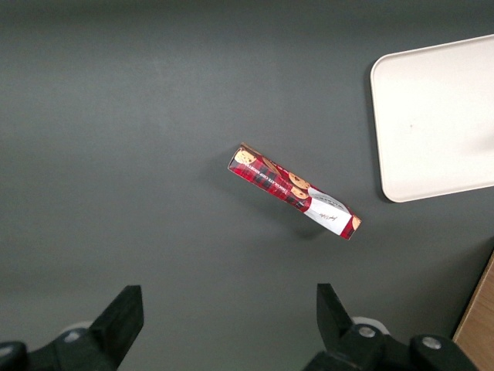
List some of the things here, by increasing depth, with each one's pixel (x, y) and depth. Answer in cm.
red cookie box: [246, 162]; 46.9 cm
white tray: [434, 106]; 53.7 cm

